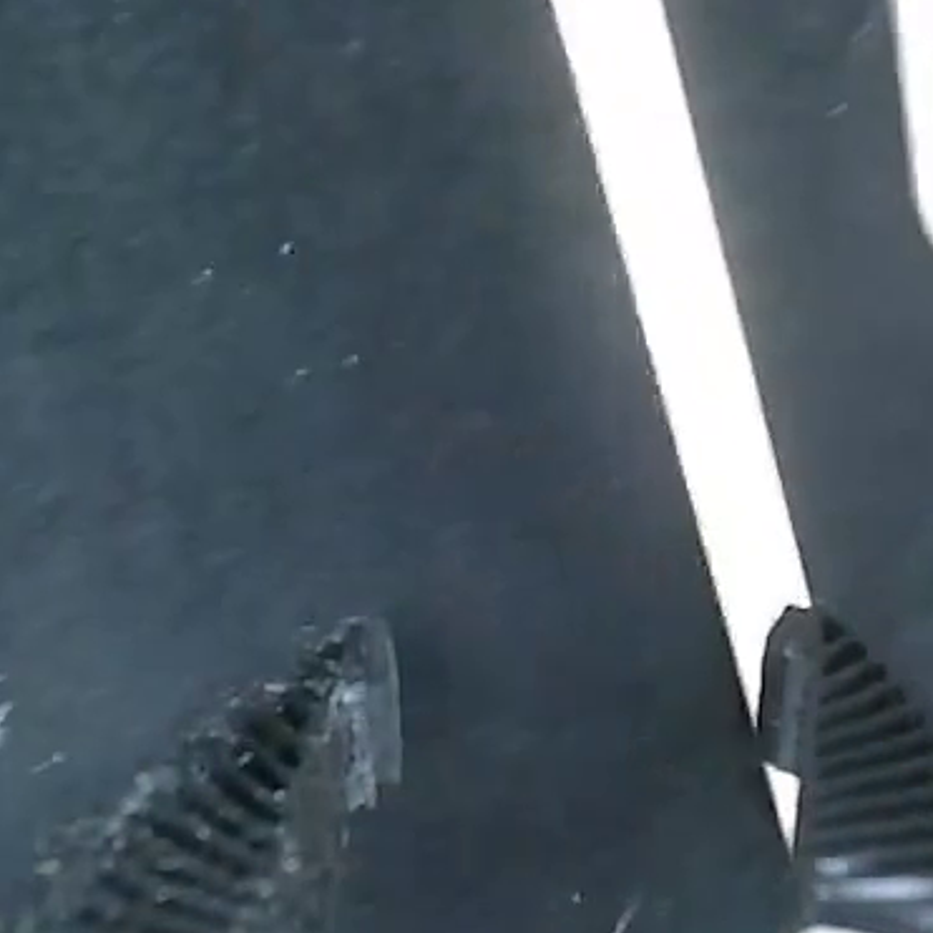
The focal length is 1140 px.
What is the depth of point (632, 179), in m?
0.133
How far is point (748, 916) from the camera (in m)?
0.175
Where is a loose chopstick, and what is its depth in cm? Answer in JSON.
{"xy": [660, 275], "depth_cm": 13.8}
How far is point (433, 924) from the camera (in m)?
0.160
